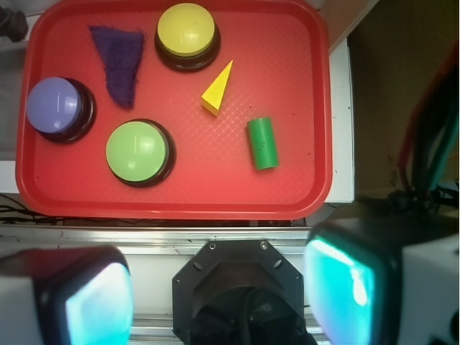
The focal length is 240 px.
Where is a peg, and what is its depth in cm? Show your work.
Position in the image: (263, 143)
Opposite edges: (258, 118), (267, 168)
Span in pixels = sqrt((267 - 258)**2 + (168 - 118)**2) = 51 px
True span ~ 6.2 cm
Distance = focal length * true span / span in pixels = 240 * 6.2 / 51 = 29.2 cm
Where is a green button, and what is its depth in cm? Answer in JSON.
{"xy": [139, 151], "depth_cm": 27.0}
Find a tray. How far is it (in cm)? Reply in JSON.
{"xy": [180, 205], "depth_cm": 30.1}
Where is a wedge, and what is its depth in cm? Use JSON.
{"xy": [218, 90], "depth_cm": 27.9}
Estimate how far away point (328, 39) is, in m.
0.304
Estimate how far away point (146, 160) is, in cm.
27.2
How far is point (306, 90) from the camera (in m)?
0.313
